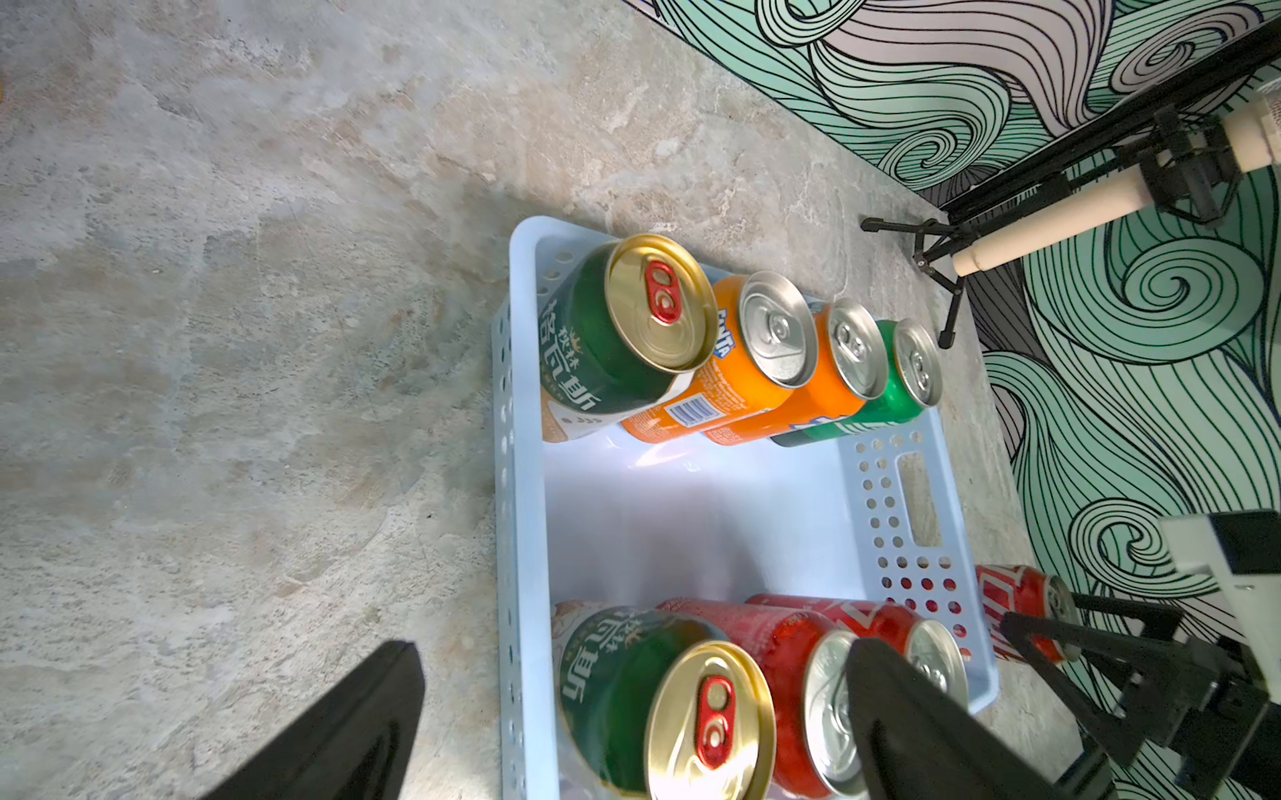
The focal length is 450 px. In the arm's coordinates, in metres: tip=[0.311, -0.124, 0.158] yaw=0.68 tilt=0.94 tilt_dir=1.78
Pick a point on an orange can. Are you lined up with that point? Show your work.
Orange can: at (762, 362)
Where the gripper would land, going straight down: (522, 629)
Error right in the picture ≈ 0.091 m
Error up in the picture ≈ 0.100 m
Picture right, in the arm's axes = (cos(yaw), sin(yaw)) = (cos(0.68), sin(0.68)) = (0.778, 0.629)
Picture up, in the arm's axes = (-sin(yaw), cos(yaw)) = (-0.629, 0.778)
Move = error right × picture right + error up × picture up = 0.091 × (0.778, 0.629) + 0.100 × (-0.629, 0.778) = (0.008, 0.135) m
New position = tip + move = (0.311, -0.124) + (0.008, 0.135) = (0.319, 0.011) m
Distance to move = √(0.008² + 0.135²) = 0.135 m
Lined up (within 0.02 m)? 0.135 ≥ 0.02, so no
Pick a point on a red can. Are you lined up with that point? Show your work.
Red can: at (1021, 590)
Where the gripper would land, going straight down: (522, 629)
Error right in the picture ≈ 0.366 m
Error up in the picture ≈ 0.005 m
Picture right, in the arm's axes = (cos(yaw), sin(yaw)) = (cos(0.68), sin(0.68)) = (0.778, 0.629)
Picture up, in the arm's axes = (-sin(yaw), cos(yaw)) = (-0.629, 0.778)
Move = error right × picture right + error up × picture up = 0.366 × (0.778, 0.629) + 0.005 × (-0.629, 0.778) = (0.282, 0.234) m
New position = tip + move = (0.311, -0.124) + (0.282, 0.234) = (0.593, 0.110) m
Distance to move = √(0.282² + 0.234²) = 0.366 m
Lined up (within 0.02 m)? 0.366 ≥ 0.02, so no
